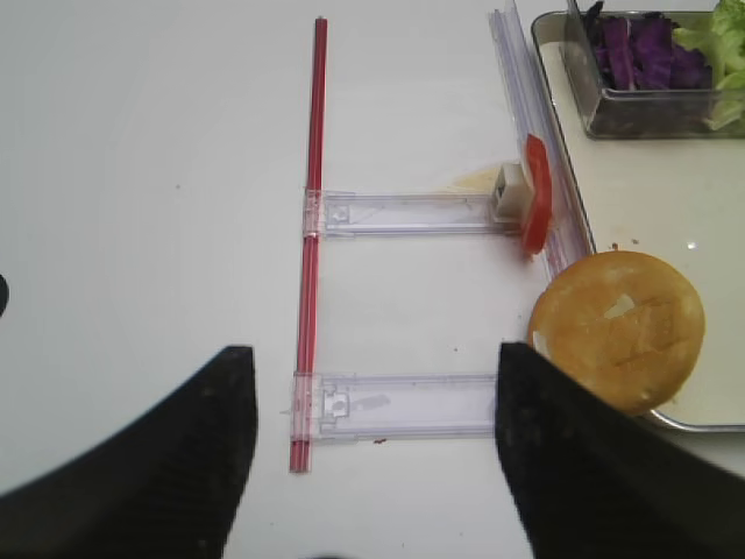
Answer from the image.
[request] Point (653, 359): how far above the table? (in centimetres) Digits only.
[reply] 6.0
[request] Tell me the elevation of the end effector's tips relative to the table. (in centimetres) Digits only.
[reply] 21.1
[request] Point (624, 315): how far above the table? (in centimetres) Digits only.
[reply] 5.4
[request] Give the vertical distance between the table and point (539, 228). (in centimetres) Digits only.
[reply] 4.3
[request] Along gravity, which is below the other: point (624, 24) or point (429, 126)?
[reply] point (429, 126)
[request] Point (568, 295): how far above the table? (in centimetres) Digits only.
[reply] 3.6
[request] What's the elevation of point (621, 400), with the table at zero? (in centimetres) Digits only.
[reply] 4.6
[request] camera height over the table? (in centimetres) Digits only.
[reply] 32.7
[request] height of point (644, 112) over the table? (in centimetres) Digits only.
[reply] 2.8
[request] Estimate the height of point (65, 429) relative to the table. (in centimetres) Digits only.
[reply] 0.0
